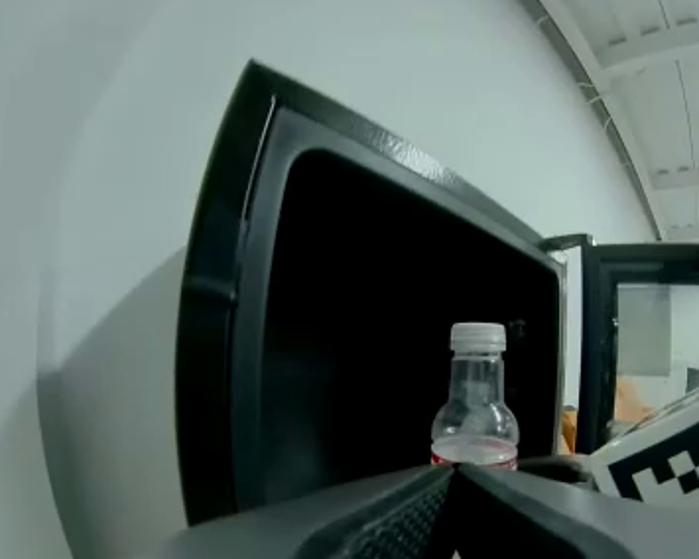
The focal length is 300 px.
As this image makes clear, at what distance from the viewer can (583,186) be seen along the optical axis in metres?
1.29

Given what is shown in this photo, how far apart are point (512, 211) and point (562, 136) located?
784 millimetres

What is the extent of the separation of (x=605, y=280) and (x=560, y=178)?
1180mm

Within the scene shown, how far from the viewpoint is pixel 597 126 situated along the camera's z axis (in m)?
1.64

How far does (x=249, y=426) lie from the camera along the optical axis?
0.12 metres

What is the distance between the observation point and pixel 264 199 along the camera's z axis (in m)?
0.14

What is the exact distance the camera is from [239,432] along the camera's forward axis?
0.12 metres

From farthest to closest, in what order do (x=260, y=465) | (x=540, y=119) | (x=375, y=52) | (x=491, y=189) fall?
(x=540, y=119), (x=491, y=189), (x=375, y=52), (x=260, y=465)

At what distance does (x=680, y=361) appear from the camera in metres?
0.19

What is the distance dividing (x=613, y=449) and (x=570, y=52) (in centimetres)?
236.4

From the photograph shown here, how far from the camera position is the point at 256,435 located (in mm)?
123

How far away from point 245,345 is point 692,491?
192 mm

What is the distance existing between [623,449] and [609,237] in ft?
7.21

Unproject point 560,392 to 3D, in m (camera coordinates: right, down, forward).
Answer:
(0.243, 0.134, 0.274)

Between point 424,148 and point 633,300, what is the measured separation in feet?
1.91

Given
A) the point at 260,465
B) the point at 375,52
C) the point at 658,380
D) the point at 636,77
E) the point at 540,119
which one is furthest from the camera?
the point at 636,77

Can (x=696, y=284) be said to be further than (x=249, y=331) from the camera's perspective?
Yes

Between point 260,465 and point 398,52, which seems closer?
point 260,465

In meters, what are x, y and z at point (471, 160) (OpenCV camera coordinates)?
(0.324, -0.349, 0.776)

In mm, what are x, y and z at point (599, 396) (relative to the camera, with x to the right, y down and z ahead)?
(260, 124, 226)

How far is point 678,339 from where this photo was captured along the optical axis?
0.20m

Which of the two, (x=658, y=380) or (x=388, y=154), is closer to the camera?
(x=388, y=154)

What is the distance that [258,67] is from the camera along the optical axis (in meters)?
0.14
